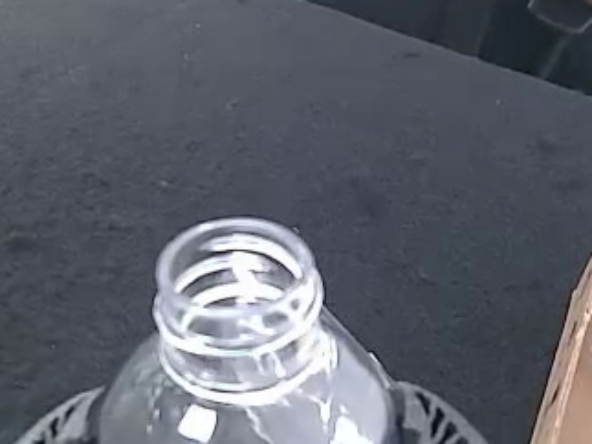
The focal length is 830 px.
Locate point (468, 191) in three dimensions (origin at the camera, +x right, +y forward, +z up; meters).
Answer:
(0.096, 0.466, 0.017)

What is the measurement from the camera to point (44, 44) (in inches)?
21.25

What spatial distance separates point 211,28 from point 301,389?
49.4 cm

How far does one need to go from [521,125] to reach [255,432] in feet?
1.46

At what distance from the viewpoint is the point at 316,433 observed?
4.23 inches

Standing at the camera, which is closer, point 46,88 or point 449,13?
point 46,88

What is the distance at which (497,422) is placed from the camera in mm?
352

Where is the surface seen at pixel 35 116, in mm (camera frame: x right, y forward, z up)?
(-150, 482, 61)

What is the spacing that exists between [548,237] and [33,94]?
307 millimetres

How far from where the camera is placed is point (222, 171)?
18.17 inches

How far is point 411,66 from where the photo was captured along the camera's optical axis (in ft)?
1.83

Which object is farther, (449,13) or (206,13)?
(449,13)

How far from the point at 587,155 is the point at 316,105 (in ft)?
0.54

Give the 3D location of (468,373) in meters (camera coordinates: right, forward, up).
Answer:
(0.077, 0.370, -0.068)

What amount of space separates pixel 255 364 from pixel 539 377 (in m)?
0.30

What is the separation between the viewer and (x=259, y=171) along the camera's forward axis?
1.522ft

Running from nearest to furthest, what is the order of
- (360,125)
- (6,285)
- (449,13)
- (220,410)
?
(220,410)
(6,285)
(360,125)
(449,13)

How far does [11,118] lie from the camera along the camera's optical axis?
1.574ft

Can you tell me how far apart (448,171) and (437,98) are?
0.242 ft

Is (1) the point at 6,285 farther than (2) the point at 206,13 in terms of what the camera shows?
No

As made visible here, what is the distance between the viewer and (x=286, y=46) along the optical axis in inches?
22.18

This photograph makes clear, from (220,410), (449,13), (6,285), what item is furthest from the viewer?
(449,13)

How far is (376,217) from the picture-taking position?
444 mm
